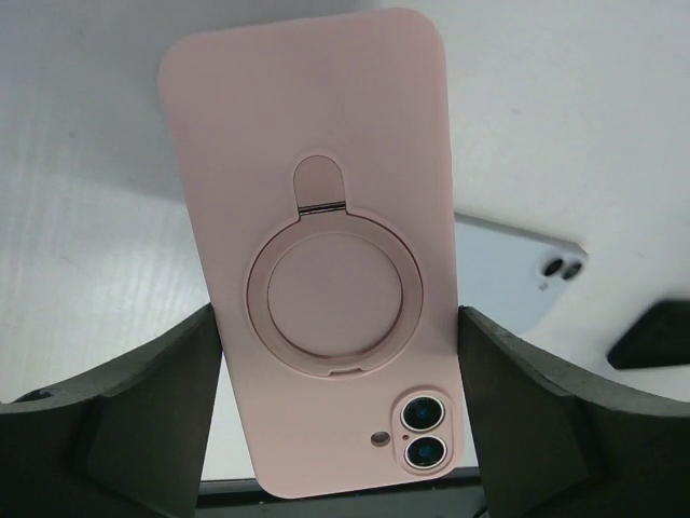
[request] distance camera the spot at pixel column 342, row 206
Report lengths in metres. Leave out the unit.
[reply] 0.123
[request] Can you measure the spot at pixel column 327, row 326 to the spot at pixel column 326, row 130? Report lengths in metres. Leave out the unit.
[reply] 0.059
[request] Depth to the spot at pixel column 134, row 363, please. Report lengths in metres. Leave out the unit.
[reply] 0.093
